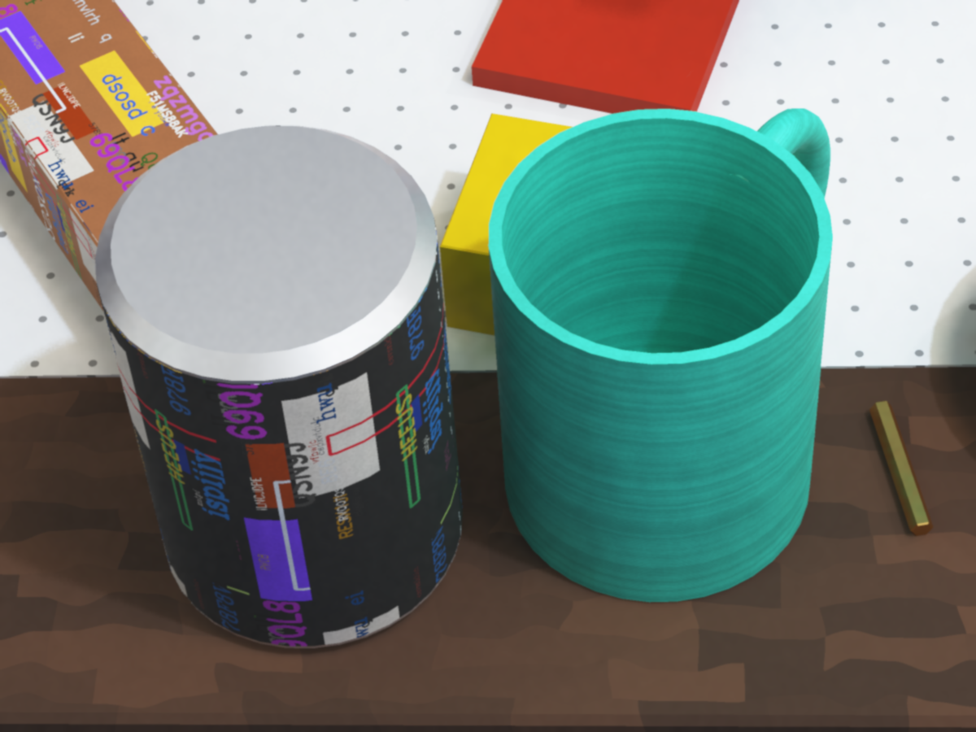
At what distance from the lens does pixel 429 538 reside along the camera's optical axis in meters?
0.579

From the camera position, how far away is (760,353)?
53.0 cm

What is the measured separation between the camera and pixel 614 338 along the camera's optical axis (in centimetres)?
63.0

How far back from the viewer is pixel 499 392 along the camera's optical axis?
1.915 feet

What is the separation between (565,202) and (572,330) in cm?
4.8

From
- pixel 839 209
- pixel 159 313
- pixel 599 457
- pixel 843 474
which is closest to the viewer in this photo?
pixel 159 313

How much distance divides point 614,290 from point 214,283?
13.1 centimetres

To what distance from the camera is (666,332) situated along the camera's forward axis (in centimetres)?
62.9

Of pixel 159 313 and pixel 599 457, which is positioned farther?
pixel 599 457

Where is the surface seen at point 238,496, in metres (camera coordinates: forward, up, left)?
(0.541, -0.029, 0.055)

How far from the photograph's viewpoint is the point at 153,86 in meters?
0.663

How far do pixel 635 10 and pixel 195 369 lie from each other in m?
0.252

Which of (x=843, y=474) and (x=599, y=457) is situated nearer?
(x=599, y=457)

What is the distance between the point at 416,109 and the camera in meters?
0.704

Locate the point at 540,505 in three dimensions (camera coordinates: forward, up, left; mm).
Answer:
(586, -33, -13)

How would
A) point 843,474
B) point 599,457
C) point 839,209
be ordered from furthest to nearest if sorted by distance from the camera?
1. point 839,209
2. point 843,474
3. point 599,457

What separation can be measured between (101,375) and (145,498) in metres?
0.043

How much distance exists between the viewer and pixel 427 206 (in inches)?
21.08

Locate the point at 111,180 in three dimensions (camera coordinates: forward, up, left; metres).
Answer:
(0.641, 0.048, 0.098)

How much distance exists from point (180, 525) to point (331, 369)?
0.077 m

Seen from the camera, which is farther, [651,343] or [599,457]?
[651,343]

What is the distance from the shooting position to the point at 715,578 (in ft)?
1.936
